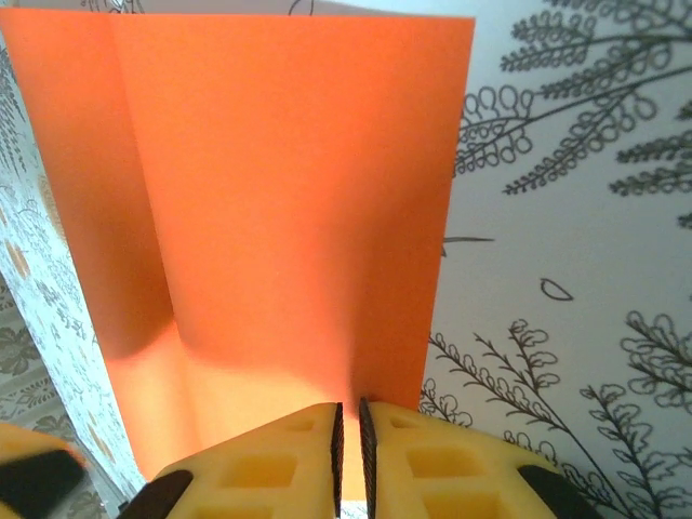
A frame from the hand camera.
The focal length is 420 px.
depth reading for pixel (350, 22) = 0.061 metres.
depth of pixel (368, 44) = 0.060 metres.
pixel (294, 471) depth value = 0.068 metres.
